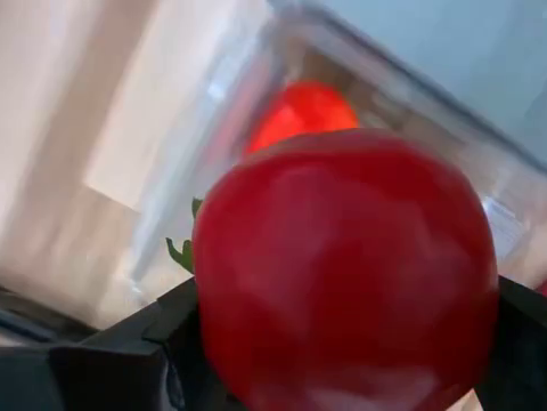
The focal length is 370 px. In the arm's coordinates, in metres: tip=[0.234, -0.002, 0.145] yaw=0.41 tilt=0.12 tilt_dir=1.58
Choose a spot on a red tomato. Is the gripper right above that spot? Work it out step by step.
Red tomato: pixel (344, 258)
Where the gripper would land: (343, 274)
Gap right in the picture ≈ -0.006 m
Gap up in the picture ≈ 0.021 m
Picture right, in the arm's axes = (cos(yaw), sin(yaw)) = (cos(0.41), sin(0.41)) = (0.917, 0.399)
Picture up, in the arm's axes = (-sin(yaw), cos(yaw)) = (-0.399, 0.917)
Move = gap right * picture right + gap up * picture up = -0.006 * (0.917, 0.399) + 0.021 * (-0.399, 0.917) = (-0.014, 0.017) m
Goal = tip + move = (0.234, -0.002) + (-0.014, 0.017) = (0.220, 0.015) m
Distance to move = sqrt((-0.014)^2 + 0.017^2) = 0.022 m
Lined up (within 0.02 m)? 0.022 >= 0.02, so no
